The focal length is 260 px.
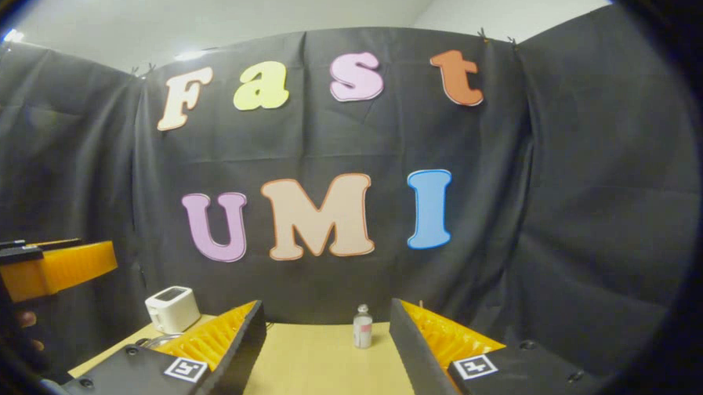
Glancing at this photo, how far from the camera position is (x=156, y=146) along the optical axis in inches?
28.70

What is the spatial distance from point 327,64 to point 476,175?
731mm

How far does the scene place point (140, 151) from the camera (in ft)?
2.327

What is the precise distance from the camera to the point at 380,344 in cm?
73.4

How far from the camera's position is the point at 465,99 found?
838mm

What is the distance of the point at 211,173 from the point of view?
815mm

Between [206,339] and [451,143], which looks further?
[451,143]

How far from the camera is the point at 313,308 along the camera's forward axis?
2.897 feet

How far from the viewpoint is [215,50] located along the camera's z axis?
0.803 metres

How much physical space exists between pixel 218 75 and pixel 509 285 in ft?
5.053

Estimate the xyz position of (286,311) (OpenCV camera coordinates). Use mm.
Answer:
(-249, 515, 883)

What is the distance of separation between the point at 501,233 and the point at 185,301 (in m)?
1.276

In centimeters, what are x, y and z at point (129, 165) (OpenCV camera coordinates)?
(-91.6, -15.6, 73.9)

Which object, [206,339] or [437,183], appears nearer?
[206,339]

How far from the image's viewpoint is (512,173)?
843 millimetres

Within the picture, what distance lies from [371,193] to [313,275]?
39.4 cm

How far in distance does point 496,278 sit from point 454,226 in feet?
1.134

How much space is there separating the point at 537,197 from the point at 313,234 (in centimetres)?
86.8

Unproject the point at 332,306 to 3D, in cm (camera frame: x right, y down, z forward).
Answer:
(-6.4, 47.5, 88.3)

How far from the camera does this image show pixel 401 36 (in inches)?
32.84
